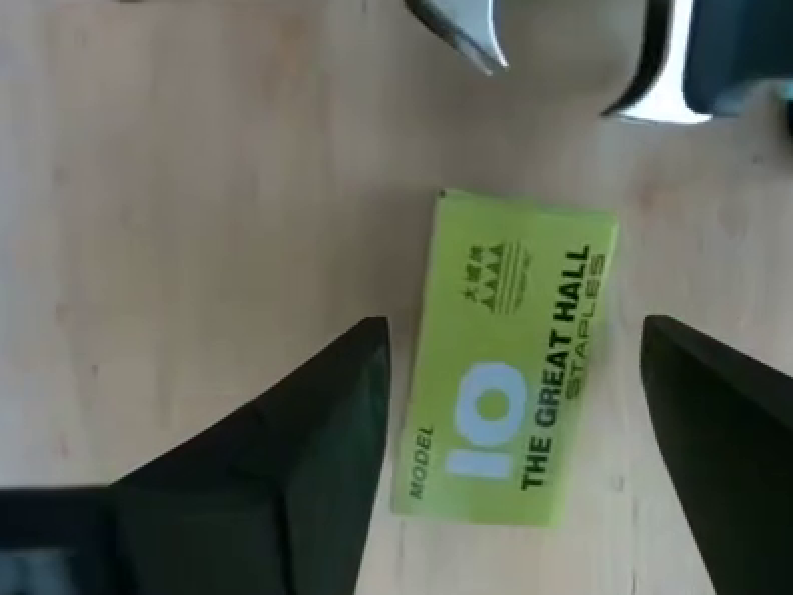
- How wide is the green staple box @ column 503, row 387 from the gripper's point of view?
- 2.7 centimetres
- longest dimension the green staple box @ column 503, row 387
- 5.2 centimetres
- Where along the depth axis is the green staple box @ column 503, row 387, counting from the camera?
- 10.2 centimetres
